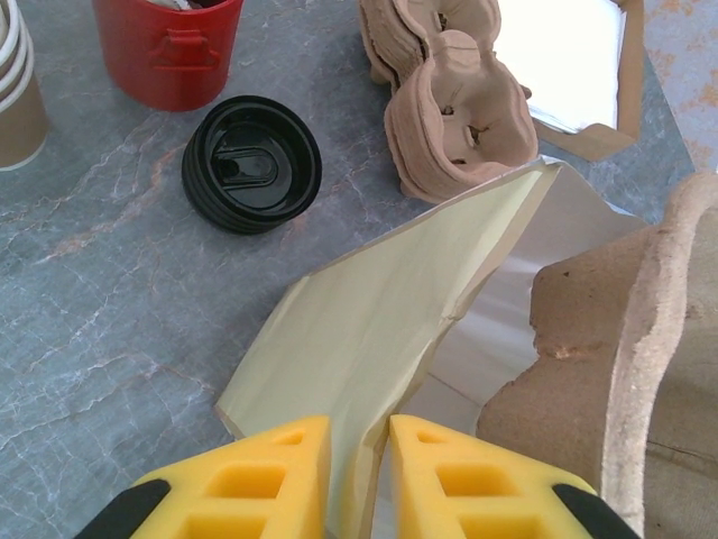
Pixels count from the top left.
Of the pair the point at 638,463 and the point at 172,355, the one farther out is the point at 172,355.
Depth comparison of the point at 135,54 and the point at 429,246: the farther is the point at 135,54.
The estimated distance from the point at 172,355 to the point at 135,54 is 0.200 m.
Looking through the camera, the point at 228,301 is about 0.335 m away.
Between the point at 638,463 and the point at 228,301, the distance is 0.298 m.
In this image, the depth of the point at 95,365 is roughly 0.295 m.
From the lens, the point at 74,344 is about 0.292 m away.
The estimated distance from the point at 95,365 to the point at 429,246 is 0.260 m.
